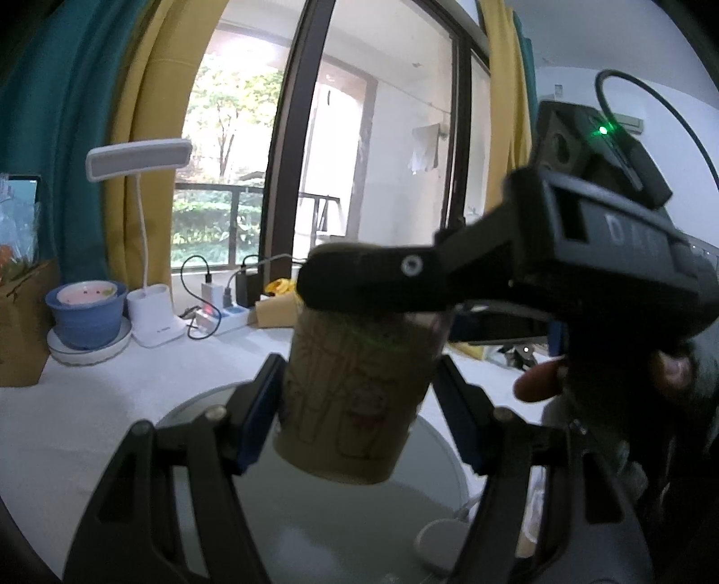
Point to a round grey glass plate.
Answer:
(314, 529)

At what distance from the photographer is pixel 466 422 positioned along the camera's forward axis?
77 mm

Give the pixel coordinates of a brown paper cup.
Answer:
(354,395)

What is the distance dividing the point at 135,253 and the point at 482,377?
0.632 meters

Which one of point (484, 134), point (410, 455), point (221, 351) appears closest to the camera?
point (410, 455)

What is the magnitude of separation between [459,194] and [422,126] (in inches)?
13.82

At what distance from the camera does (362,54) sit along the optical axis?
736 mm

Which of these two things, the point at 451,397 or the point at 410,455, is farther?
the point at 410,455

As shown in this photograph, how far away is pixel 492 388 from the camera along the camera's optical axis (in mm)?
372

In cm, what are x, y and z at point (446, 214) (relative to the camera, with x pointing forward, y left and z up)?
(118.5, -40.8, 35.0)

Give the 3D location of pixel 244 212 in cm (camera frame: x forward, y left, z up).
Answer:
(70.9, 31.7, 22.2)

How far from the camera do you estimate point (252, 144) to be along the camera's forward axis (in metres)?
0.649

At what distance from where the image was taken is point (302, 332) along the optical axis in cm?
9.5

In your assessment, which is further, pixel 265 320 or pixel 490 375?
pixel 265 320

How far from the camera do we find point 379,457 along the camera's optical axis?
8.3cm

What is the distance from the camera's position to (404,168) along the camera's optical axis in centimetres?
106.7

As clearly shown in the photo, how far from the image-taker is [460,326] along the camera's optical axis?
148mm

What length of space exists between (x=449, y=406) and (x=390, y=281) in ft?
0.188

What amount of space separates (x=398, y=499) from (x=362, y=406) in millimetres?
181
